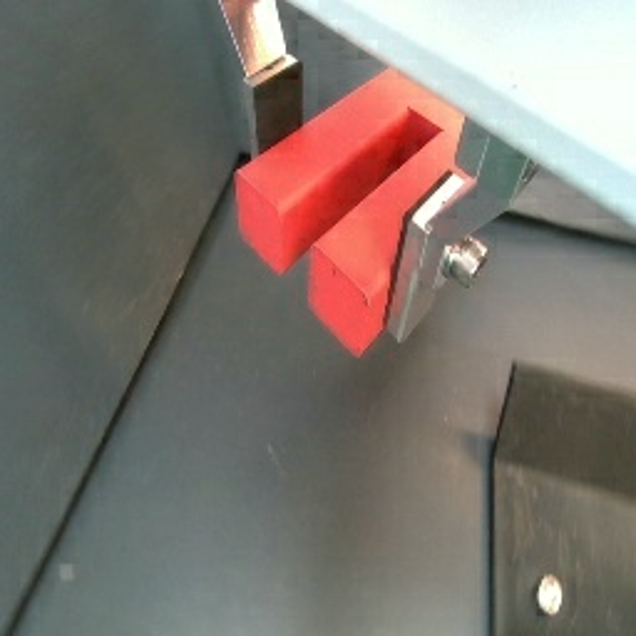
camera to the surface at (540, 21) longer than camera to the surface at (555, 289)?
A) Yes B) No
B)
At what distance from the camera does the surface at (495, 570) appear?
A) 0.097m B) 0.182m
B)
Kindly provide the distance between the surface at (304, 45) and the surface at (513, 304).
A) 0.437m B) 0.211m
B)
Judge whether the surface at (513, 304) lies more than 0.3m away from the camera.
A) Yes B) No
B)
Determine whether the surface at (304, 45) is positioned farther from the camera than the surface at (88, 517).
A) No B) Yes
B)
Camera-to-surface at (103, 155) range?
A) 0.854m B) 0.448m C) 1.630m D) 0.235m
D)
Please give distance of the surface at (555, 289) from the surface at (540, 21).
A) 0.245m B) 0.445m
A)
